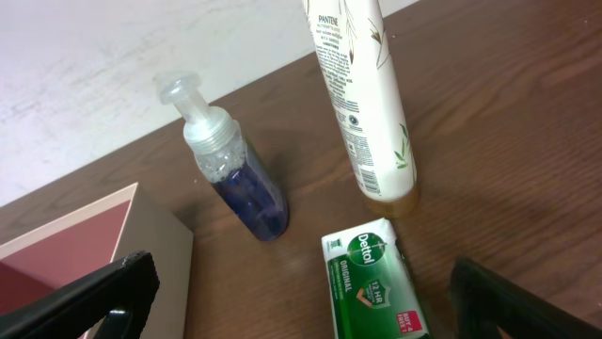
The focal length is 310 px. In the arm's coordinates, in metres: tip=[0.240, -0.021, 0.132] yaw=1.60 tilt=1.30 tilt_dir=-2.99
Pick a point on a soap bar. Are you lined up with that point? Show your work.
Soap bar: at (372, 283)
Where the gripper would land, going straight down: below the picture
Gap right in the picture: about 0.002 m
Gap up in the picture: about 0.053 m
Picture right, in the arm's axes = (cos(yaw), sin(yaw)) = (cos(1.60), sin(1.60)) = (-0.029, 1.000)
Picture up, in the arm's axes = (-sin(yaw), cos(yaw)) = (-1.000, -0.029)
Move = gap right * picture right + gap up * picture up = 0.002 * (-0.029, 1.000) + 0.053 * (-1.000, -0.029) = (-0.053, 0.000) m
Target = tip + move = (0.240, -0.021) + (-0.053, 0.000) = (0.187, -0.021) m
Distance to move = sqrt((-0.053)^2 + 0.000^2) = 0.053 m
Lined up (within 0.02 m)? 0.053 >= 0.02, so no
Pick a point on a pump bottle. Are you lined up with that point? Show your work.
Pump bottle: at (236, 169)
Where the gripper would land, going straight down: below the picture
Gap right in the picture: about -0.077 m
Gap up in the picture: about 0.134 m
Picture right, in the arm's axes = (cos(yaw), sin(yaw)) = (cos(1.60), sin(1.60)) = (-0.029, 1.000)
Picture up, in the arm's axes = (-sin(yaw), cos(yaw)) = (-1.000, -0.029)
Move = gap right * picture right + gap up * picture up = -0.077 * (-0.029, 1.000) + 0.134 * (-1.000, -0.029) = (-0.132, -0.081) m
Target = tip + move = (0.240, -0.021) + (-0.132, -0.081) = (0.108, -0.102) m
Distance to move = sqrt((-0.132)^2 + (-0.081)^2) = 0.155 m
Lined up (within 0.02 m)? 0.155 >= 0.02, so no
